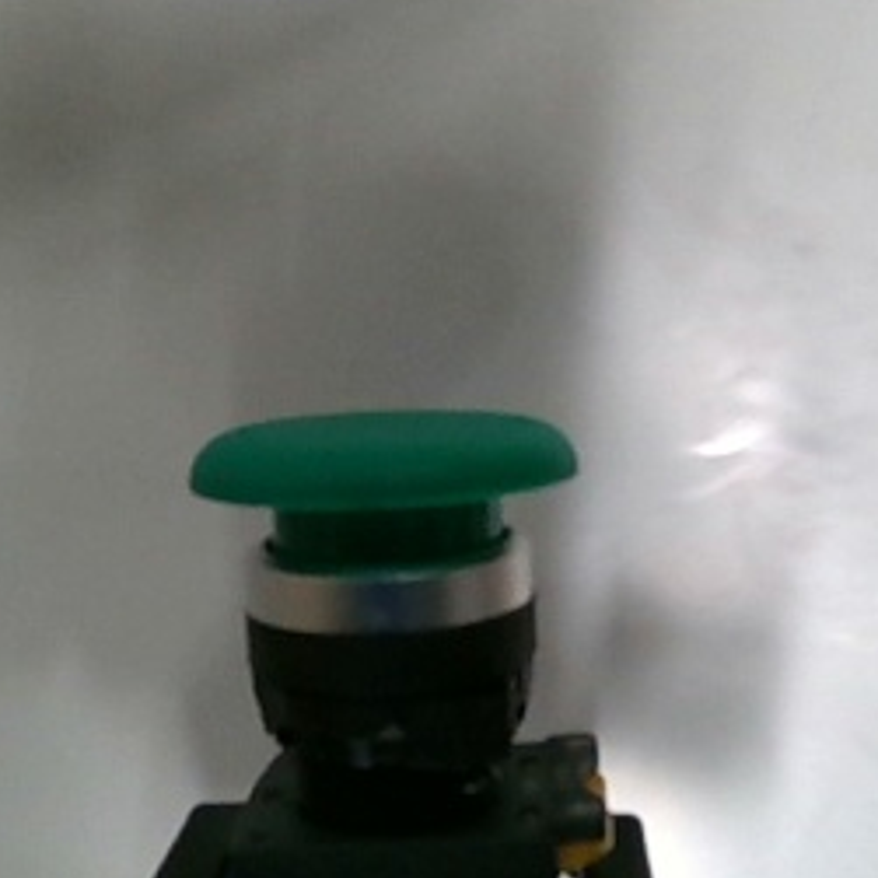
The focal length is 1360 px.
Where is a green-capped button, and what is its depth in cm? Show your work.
Position in the image: (376, 491)
Opposite edges: (201, 496), (551, 486)
Apparent span = √((551 − 201)² + (496 − 486)²) = 350 px
Real span ≈ 3.3 cm
Distance = focal length × real span / apparent span = 1360 × 3.3 / 350 = 12.8 cm
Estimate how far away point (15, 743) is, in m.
0.176
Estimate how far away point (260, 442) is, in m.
0.126
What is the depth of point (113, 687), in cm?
17.7
